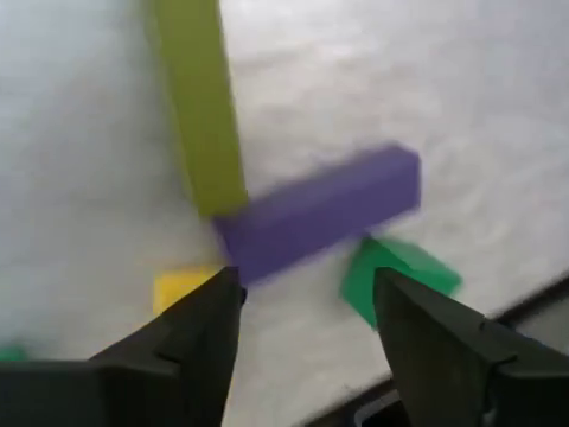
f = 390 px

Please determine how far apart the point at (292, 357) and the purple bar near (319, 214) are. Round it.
About 4 inches.
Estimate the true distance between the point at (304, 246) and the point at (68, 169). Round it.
About 3 inches.
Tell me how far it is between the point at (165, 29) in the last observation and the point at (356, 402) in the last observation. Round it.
About 8 inches.
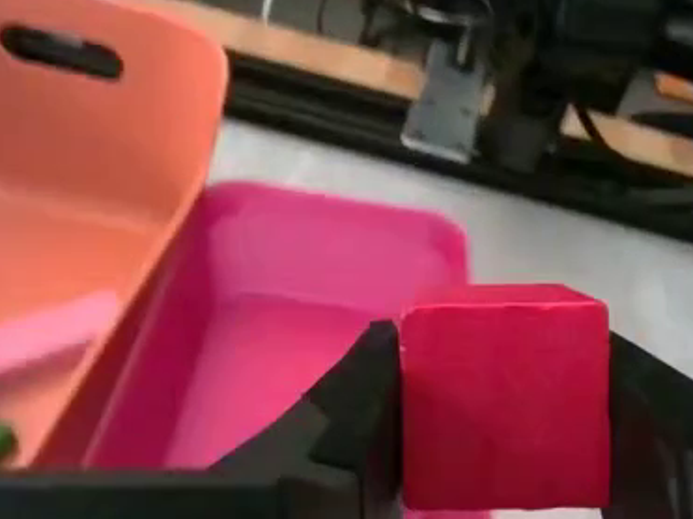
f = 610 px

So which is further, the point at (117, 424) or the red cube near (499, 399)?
The point at (117, 424).
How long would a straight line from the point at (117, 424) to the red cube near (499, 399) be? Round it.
About 7 inches.
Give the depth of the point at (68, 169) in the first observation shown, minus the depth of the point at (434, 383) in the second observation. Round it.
1 inch.
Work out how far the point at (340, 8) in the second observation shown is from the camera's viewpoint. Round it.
About 112 inches.
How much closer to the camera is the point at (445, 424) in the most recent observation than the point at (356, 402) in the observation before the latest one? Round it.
5 inches.
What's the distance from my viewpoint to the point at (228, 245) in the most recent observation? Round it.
About 12 inches.
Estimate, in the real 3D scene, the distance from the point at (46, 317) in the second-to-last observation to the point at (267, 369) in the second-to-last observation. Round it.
About 4 inches.
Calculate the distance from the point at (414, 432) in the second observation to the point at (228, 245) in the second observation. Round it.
About 9 inches.
